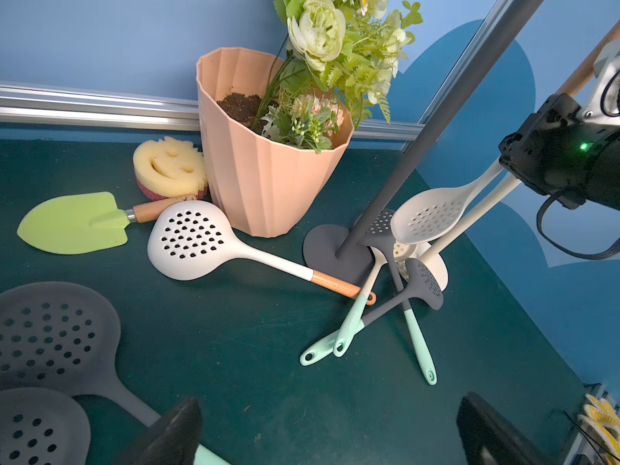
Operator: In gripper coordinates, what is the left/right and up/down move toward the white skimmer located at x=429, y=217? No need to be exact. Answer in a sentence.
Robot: Aligning the claw with the white skimmer located at x=429, y=217 in the gripper frame takes 146 mm right and 42 mm down.
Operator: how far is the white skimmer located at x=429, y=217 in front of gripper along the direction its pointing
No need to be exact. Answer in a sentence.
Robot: The along-axis distance from the fingertips to the white skimmer located at x=429, y=217 works out to 298 mm.
